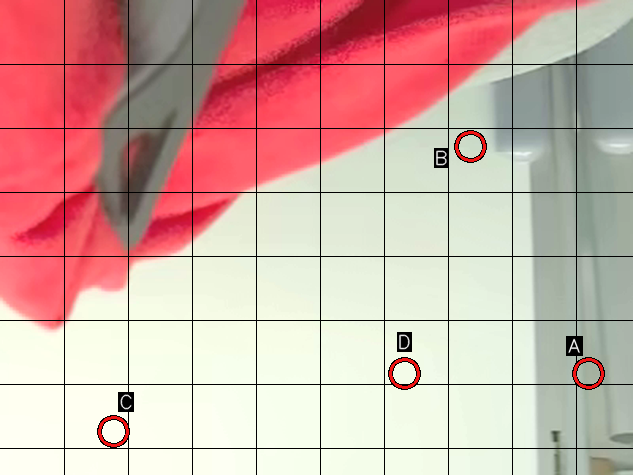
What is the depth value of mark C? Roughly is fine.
67 cm.
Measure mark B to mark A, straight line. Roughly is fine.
22 cm.
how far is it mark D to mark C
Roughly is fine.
26 cm.
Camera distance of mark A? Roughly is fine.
64 cm.
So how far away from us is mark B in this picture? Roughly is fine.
74 cm.
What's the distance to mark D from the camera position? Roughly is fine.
65 cm.
